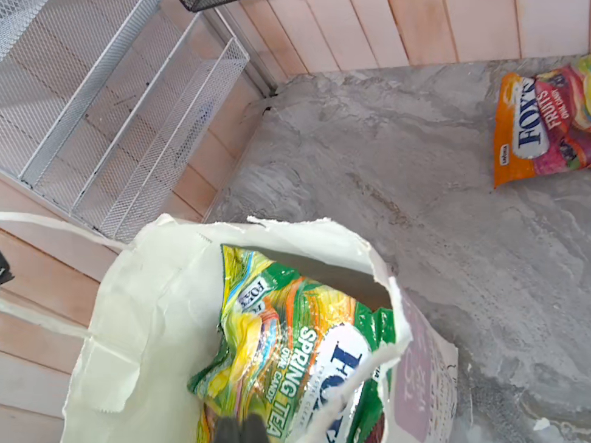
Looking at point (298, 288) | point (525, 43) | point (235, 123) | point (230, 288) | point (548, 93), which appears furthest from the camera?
point (235, 123)

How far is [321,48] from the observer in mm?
665

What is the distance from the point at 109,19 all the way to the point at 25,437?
1.973 ft

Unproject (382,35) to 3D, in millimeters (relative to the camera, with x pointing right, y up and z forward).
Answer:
(119, 249, 591)

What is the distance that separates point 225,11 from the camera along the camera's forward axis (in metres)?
0.66

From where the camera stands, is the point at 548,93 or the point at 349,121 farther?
the point at 349,121

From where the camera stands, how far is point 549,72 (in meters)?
0.51

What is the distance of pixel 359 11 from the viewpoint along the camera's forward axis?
572 millimetres

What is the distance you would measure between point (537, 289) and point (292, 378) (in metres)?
0.28

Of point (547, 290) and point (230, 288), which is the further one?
point (547, 290)

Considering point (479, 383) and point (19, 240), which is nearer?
point (479, 383)

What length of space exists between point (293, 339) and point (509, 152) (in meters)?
0.34

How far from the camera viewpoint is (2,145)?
464mm

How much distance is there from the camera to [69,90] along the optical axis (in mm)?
524

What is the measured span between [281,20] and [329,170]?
0.25 meters

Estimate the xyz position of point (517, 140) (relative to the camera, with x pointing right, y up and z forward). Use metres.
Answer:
(0.223, 0.079, 0.452)

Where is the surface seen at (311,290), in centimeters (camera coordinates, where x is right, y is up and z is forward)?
(0.7, -3.7, 23.6)

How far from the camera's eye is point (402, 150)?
0.56m

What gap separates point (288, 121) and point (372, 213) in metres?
0.25

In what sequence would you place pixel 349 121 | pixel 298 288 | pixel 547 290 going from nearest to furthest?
pixel 298 288 → pixel 547 290 → pixel 349 121

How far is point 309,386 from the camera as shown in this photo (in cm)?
22.6

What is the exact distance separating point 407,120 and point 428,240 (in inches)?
6.92

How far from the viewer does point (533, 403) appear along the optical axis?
373 mm
